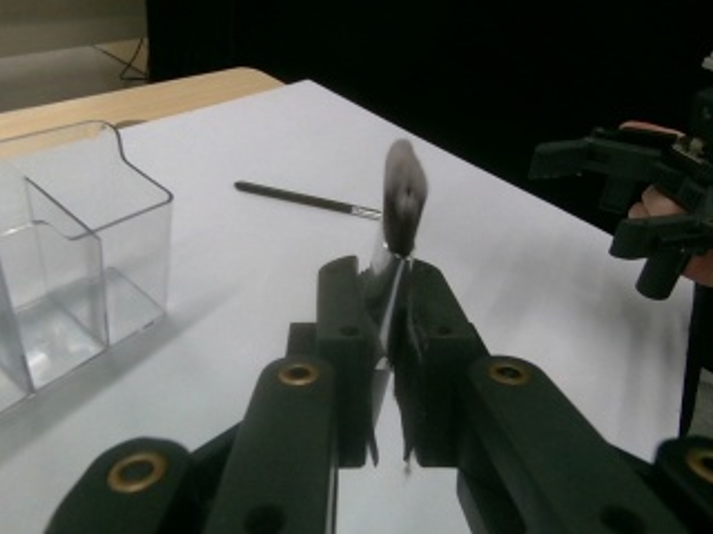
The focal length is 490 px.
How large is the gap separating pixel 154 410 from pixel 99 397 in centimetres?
2.8

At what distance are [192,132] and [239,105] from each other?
3.39 inches

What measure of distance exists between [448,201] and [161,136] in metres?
0.280

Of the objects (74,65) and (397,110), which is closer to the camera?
(397,110)

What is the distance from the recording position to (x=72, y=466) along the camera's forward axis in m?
0.209

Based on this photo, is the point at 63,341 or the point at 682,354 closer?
the point at 63,341

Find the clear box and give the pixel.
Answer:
(3, 290)

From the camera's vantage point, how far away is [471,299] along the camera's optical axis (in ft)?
1.244

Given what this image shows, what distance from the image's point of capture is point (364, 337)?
0.247 ft

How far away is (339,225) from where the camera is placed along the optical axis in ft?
1.328

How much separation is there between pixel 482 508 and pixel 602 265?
45.3cm

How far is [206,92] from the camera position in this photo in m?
0.569

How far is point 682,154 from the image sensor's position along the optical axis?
31.8 centimetres

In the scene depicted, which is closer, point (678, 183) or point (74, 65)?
point (678, 183)

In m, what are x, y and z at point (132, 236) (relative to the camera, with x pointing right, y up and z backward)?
(-0.105, 0.014, -0.221)

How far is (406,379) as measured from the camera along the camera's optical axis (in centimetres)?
8.5

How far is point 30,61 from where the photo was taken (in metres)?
1.644

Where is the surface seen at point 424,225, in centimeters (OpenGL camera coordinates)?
(6.0, 3.7, -44.0)
